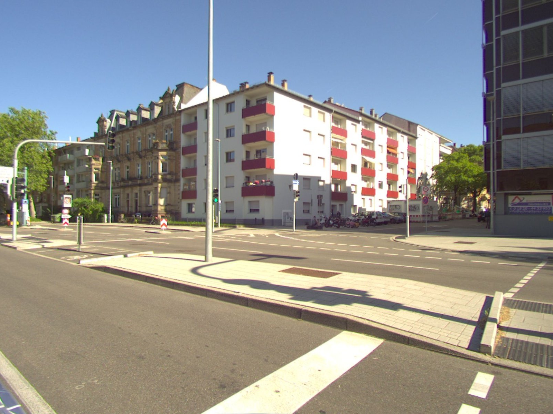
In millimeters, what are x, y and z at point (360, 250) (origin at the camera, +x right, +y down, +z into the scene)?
(3609, 1837, 15061)

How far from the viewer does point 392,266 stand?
31.7 ft

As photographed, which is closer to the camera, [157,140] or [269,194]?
[269,194]

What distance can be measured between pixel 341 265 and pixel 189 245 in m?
8.98

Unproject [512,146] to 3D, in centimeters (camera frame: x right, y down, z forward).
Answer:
(1460, -366, 2212)

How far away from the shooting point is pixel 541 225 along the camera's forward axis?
71.1 feet

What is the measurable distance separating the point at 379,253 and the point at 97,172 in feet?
177

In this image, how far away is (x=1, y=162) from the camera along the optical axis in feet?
184

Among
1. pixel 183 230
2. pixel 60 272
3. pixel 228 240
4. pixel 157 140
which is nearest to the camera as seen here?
pixel 60 272

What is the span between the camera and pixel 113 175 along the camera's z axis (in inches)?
2165

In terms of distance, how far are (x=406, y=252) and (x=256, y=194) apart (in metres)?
22.2

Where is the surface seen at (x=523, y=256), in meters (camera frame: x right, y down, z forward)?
(9.31, 1.81, 13.50)

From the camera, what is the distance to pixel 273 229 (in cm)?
3380

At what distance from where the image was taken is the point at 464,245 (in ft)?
56.8

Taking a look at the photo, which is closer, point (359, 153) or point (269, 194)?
point (269, 194)

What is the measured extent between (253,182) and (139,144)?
2326cm

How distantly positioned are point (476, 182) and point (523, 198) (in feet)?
156

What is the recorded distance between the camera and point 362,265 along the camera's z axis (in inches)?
388

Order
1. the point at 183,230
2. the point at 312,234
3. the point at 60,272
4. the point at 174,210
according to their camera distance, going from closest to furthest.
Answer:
the point at 60,272 < the point at 312,234 < the point at 183,230 < the point at 174,210

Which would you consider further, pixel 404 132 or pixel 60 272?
pixel 404 132

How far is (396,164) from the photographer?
5802cm

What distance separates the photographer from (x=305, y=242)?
1954 centimetres

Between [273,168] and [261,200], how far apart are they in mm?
3447
